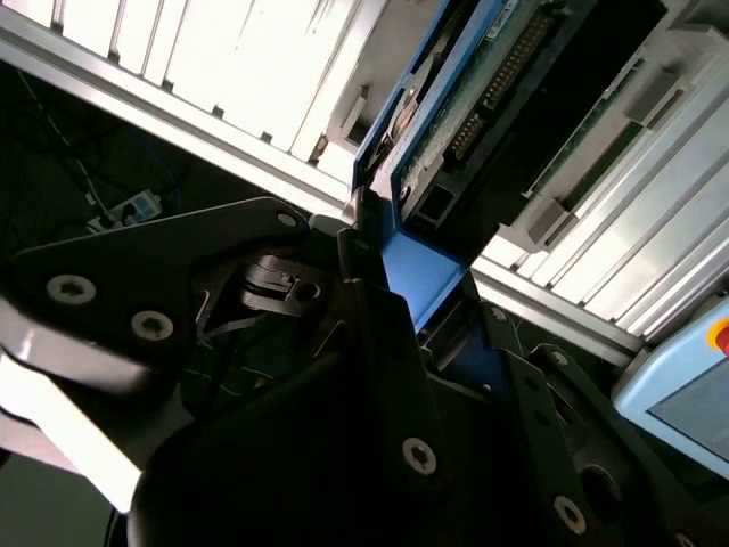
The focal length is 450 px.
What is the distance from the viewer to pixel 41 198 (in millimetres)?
1261

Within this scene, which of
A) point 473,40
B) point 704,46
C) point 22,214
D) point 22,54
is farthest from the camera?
point 22,214

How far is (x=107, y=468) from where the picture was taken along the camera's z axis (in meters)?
0.064

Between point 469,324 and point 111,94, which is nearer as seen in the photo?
point 469,324

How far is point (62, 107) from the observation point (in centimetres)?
114.3

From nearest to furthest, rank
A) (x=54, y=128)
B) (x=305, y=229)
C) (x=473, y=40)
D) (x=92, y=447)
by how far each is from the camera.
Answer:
(x=92, y=447), (x=305, y=229), (x=473, y=40), (x=54, y=128)

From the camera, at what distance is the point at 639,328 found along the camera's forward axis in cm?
43.2

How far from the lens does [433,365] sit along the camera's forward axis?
4.92 inches

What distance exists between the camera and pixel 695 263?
0.396m

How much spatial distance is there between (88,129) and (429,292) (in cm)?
133.1

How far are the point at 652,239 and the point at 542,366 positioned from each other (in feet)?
1.105

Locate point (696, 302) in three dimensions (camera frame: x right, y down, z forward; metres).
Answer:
(0.309, 0.029, 0.413)

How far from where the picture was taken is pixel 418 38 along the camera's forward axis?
0.304m

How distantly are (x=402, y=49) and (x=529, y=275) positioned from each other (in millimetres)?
221

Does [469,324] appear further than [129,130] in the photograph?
No

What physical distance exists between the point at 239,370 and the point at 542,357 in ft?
5.063

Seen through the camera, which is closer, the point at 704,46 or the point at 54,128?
the point at 704,46

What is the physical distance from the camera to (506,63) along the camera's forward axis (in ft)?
0.375

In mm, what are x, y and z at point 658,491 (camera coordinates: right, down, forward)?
(58, 43, 87)

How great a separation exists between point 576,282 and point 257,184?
295 mm

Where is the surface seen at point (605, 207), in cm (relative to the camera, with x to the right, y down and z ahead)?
(20.1, -5.2, 37.1)

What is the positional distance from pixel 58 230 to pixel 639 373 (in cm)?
146.8

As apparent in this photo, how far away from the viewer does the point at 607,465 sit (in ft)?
0.316
